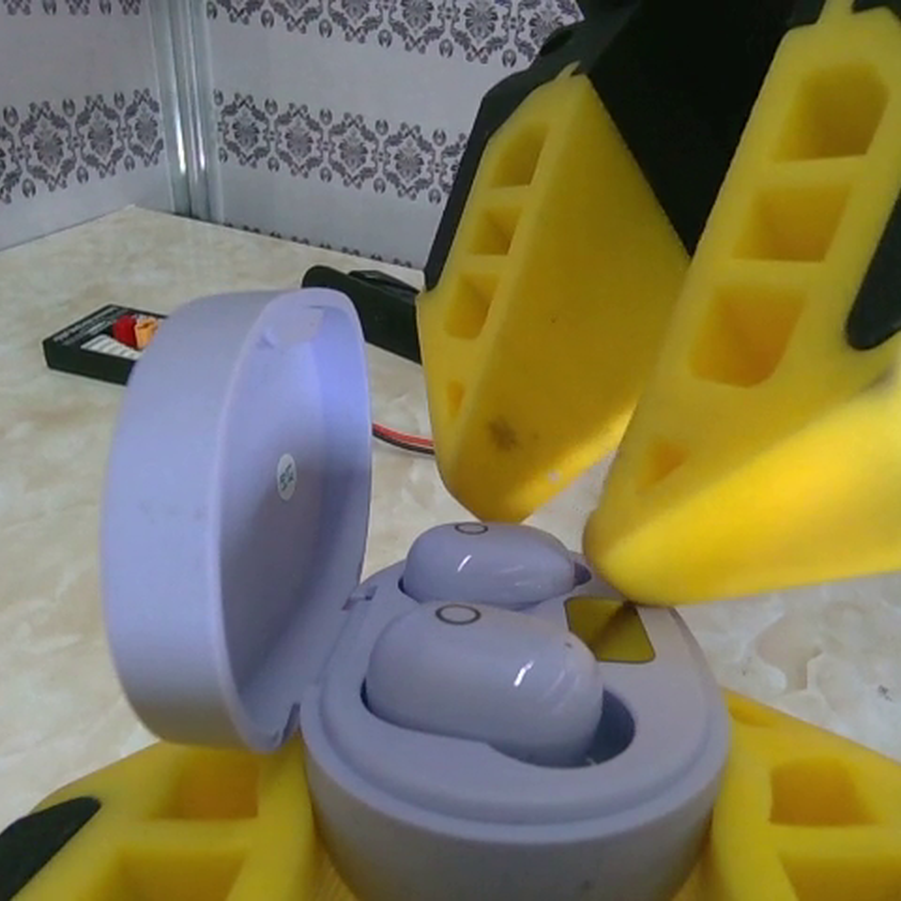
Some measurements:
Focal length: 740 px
<question>In a swap of the white earbud at (494, 676) and the lid at (199, 455), is the white earbud at (494, 676)'s trip across the image toward the left or right?</question>
<answer>Left.</answer>
<question>In a swap of the lid at (199, 455) and the white earbud at (494, 676), is the lid at (199, 455)'s trip across the image toward the right or left?</question>
<answer>Right.</answer>
<question>Suppose a camera move to centre the lavender charging case at (244, 620) is too small. Which side of centre will the lavender charging case at (244, 620) still be on, right or left?</question>
<answer>Left.</answer>
<question>If this photo were cropped to just its left half, would most of the lavender charging case at (244, 620) survive the crop?</question>
<answer>Yes.</answer>
